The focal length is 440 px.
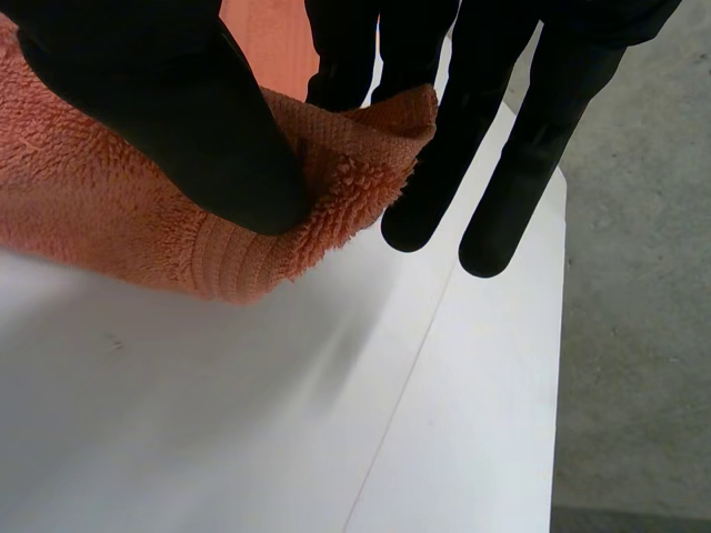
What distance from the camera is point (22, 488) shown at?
4.93 inches

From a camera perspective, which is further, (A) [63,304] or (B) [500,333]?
(B) [500,333]

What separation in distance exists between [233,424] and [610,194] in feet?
2.315

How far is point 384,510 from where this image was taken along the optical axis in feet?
0.643

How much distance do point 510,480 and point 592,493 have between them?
1100mm

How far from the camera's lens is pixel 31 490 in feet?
0.414

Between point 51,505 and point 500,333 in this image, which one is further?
point 500,333

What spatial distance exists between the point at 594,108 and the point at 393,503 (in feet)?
2.080

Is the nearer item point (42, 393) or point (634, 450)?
point (42, 393)

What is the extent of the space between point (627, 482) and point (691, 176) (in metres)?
0.782

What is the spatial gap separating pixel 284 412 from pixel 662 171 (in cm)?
69.0

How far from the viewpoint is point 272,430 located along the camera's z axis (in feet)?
0.589

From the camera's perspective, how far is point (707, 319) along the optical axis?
2.385 feet

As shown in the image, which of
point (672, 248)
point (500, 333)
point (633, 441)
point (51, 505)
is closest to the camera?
point (51, 505)

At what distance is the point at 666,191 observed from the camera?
648 mm

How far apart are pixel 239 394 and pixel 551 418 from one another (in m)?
0.247

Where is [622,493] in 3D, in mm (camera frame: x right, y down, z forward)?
(662, 564, 1059)

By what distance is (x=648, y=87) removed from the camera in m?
0.588

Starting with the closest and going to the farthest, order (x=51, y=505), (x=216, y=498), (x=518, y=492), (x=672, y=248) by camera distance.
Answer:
1. (x=51, y=505)
2. (x=216, y=498)
3. (x=518, y=492)
4. (x=672, y=248)

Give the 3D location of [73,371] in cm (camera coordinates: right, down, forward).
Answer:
(-9.1, 3.6, 14.3)

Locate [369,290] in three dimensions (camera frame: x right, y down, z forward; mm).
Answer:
(11, 16, 260)

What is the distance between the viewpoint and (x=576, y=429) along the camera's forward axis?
1004 mm

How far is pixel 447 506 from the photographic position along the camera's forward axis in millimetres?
219
